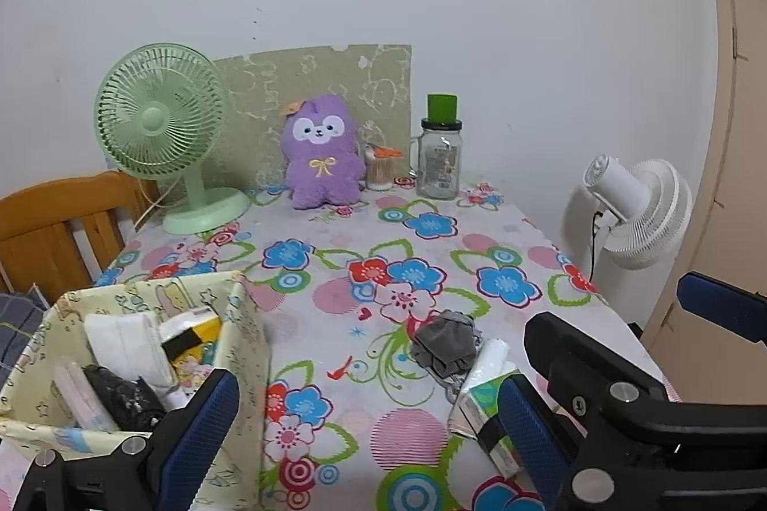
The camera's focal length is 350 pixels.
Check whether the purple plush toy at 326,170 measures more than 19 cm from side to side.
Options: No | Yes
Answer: No
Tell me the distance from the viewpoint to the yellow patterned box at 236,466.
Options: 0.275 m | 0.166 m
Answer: 0.166 m
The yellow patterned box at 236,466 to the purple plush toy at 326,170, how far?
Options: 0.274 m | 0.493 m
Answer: 0.493 m
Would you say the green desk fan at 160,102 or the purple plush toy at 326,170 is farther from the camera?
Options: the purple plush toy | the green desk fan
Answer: the purple plush toy
